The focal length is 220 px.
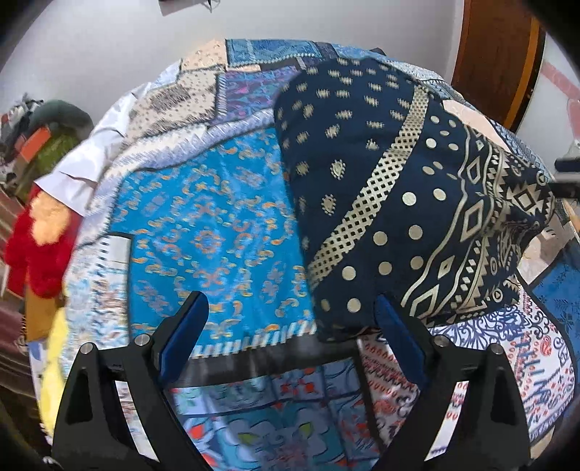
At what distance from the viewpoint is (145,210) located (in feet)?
0.801

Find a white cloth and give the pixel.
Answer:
(87, 167)

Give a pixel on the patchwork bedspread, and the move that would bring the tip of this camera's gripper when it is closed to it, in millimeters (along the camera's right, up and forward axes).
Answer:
[203,217], offset (-105, 54, 124)

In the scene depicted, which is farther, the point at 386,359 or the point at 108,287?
the point at 108,287

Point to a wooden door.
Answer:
[497,62]

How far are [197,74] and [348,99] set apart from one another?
48.4cm

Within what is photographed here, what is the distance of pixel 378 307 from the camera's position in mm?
100

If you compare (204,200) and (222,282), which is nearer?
(222,282)

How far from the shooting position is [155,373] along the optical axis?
0.053 metres

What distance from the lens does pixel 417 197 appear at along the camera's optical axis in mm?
114

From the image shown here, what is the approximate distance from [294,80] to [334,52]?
0.472m

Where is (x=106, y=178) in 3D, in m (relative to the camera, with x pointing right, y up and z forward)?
(-0.321, 0.096, 0.281)

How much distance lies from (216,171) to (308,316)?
211mm

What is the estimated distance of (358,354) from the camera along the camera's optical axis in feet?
0.459

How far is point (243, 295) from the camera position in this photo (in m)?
0.215

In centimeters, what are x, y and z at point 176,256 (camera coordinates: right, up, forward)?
(-12.6, -2.5, 22.3)

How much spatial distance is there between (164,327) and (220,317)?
0.457ft

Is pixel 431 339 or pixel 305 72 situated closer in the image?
pixel 431 339

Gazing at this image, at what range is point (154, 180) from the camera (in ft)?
0.884

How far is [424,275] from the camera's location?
112 millimetres
